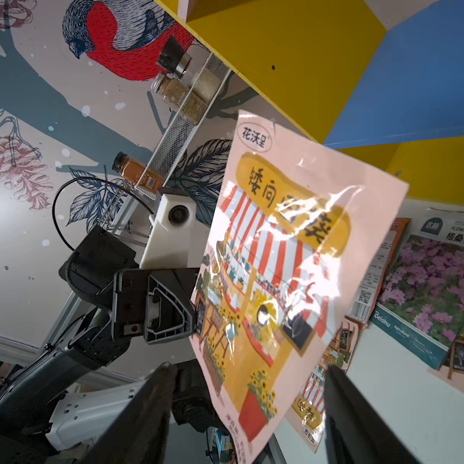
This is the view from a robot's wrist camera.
hand move to the blue board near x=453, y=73:
0.207 m right / 0.102 m up / 0.237 m forward.
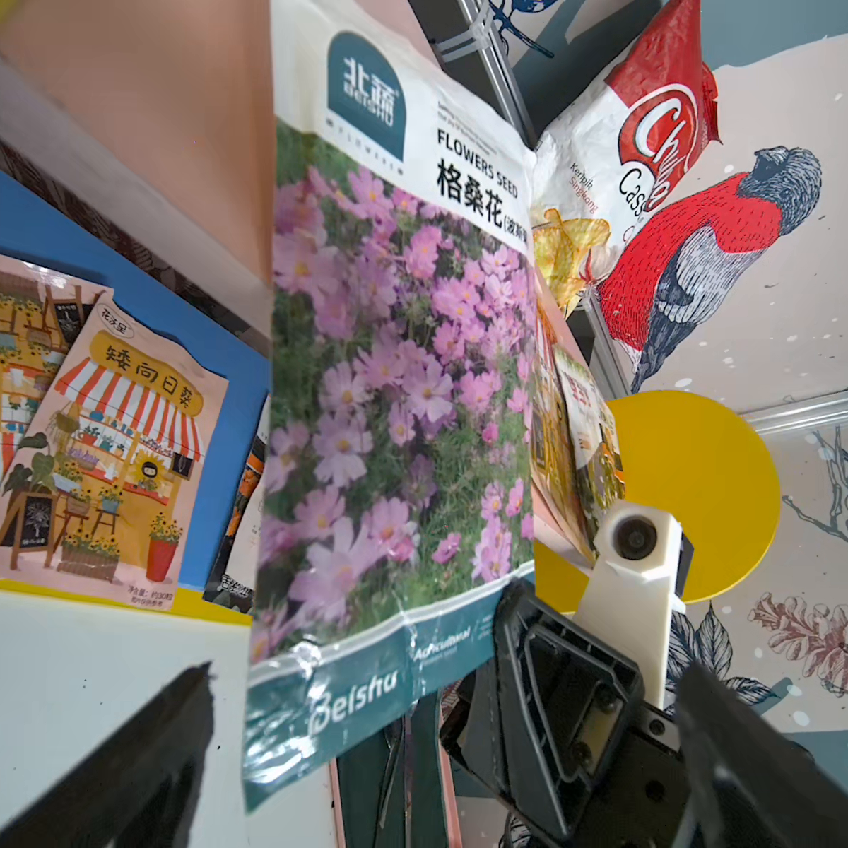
hand move to the seed bag near x=394, y=522:
0.013 m left / 0.011 m up / 0.033 m forward.
